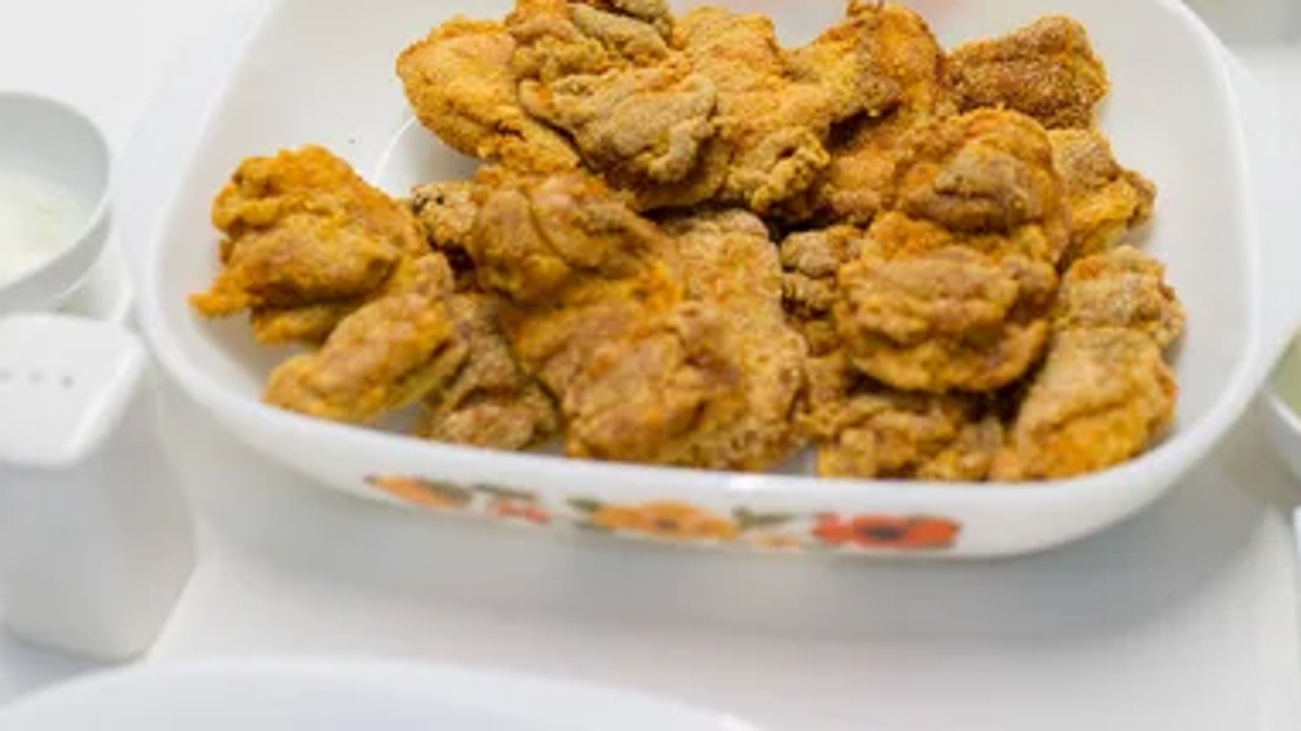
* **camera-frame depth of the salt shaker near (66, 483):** 0.671 m.
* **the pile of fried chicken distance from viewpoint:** 0.757 m.
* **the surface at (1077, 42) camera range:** 0.805 m.
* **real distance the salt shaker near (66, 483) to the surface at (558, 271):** 0.137 m.
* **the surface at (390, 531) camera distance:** 0.739 m.
